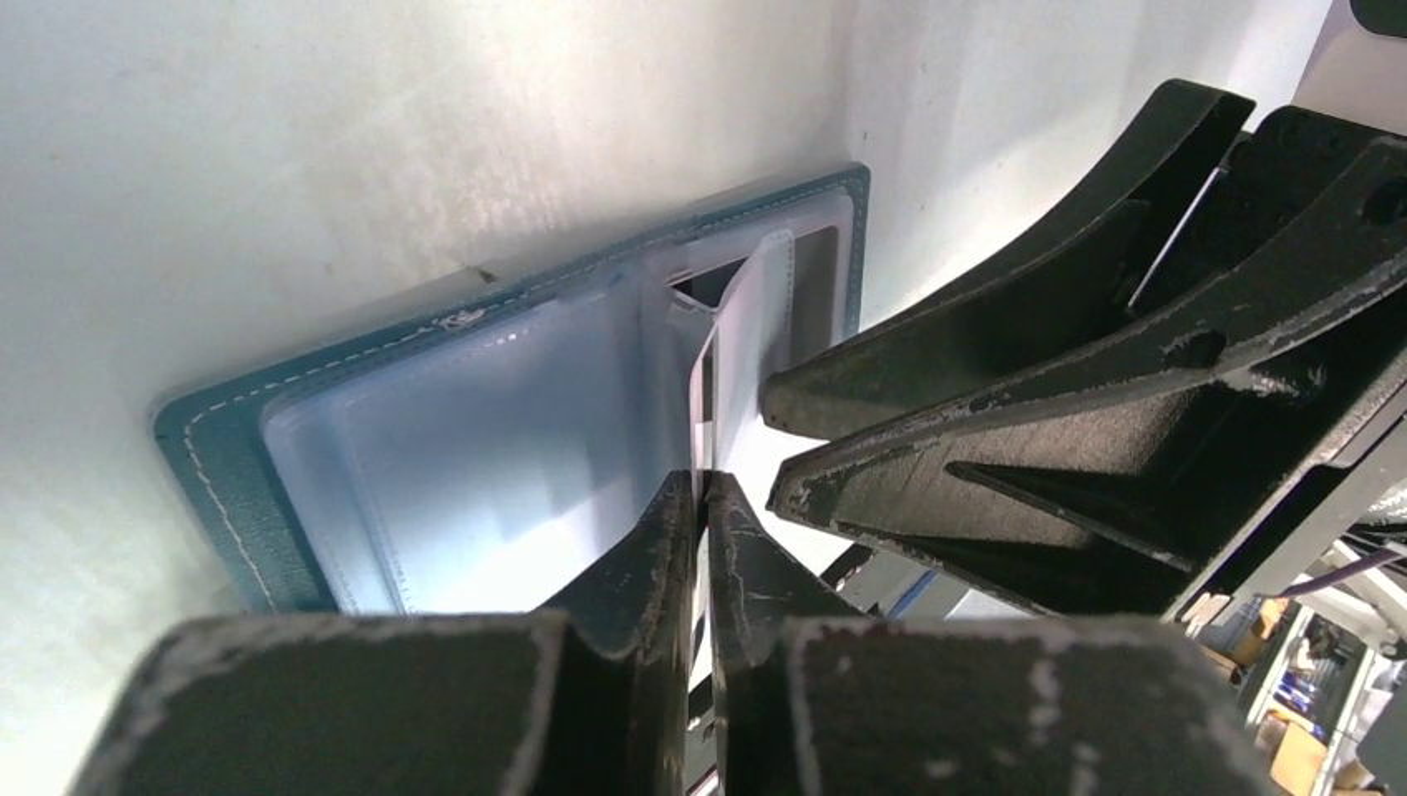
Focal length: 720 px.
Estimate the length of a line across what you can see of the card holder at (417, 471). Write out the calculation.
Real span ≈ 15.7 cm
Opposite edges: (218, 552), (855, 325)
Span in the image = sqrt((855 - 218)^2 + (552 - 325)^2) = 676 px
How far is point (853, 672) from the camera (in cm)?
3.2
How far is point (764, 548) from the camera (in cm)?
10.0
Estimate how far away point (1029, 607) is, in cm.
14.9
